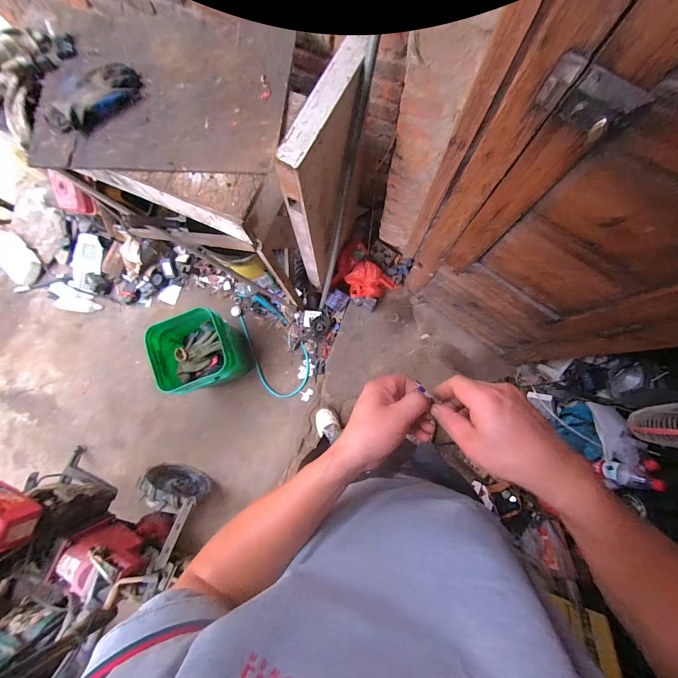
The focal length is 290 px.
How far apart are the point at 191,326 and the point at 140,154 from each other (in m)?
0.817

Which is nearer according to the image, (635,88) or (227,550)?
(227,550)

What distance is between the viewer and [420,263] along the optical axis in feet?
3.684

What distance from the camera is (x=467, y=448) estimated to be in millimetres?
272

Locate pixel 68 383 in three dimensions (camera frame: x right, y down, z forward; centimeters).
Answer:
(-146.0, 24.0, 156.7)

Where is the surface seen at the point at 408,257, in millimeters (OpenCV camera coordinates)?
(312, -367, 1307)

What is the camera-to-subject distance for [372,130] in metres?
1.020

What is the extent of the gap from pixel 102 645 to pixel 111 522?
1152 millimetres

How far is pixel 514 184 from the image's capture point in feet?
1.905

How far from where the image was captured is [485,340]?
51.39 inches

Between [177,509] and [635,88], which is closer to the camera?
[635,88]

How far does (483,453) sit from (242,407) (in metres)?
1.353

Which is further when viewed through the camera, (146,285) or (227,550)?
(146,285)

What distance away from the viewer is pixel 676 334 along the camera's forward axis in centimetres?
69.4

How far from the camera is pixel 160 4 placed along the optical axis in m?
0.922

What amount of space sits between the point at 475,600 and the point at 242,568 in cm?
22.5

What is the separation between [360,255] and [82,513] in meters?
1.486

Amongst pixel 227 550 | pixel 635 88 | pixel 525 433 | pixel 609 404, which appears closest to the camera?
pixel 525 433

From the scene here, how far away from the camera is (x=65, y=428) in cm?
151.3

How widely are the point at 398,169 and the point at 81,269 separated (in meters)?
1.663

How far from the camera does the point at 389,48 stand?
783 mm

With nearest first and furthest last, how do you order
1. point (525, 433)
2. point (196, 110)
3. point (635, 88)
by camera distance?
point (525, 433), point (635, 88), point (196, 110)

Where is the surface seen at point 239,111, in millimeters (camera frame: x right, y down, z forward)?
(-249, -570, 728)
